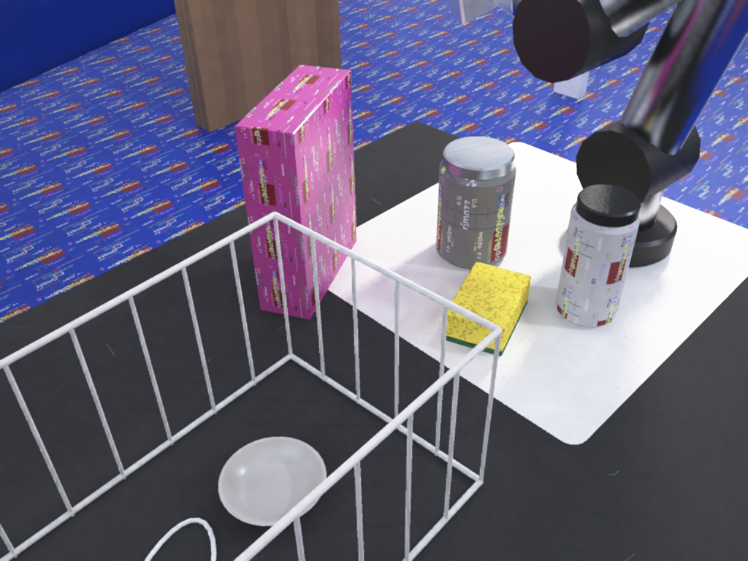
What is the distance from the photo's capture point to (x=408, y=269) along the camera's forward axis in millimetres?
849

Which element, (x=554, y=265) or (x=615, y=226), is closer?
(x=615, y=226)

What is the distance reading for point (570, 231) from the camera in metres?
0.718

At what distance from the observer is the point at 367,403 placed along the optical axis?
675 mm

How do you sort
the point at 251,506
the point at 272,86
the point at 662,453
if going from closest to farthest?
the point at 251,506, the point at 662,453, the point at 272,86

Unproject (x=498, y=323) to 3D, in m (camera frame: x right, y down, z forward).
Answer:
(0.123, 0.043, 0.712)

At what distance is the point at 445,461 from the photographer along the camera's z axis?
624mm

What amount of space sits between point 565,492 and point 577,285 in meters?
0.222

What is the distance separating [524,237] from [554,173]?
17.6cm

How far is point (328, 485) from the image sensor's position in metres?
0.401

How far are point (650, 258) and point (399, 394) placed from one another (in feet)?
1.172

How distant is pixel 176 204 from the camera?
2277 millimetres

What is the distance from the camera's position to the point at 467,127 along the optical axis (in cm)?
268.3

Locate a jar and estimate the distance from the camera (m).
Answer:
(475, 201), 0.785 m

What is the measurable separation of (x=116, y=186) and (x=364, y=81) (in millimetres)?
1180

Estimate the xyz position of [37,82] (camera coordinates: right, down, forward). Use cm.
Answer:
(-143.8, -84.5, 308.3)

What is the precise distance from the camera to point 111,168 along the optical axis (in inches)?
97.23

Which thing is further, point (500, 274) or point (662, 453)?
point (500, 274)
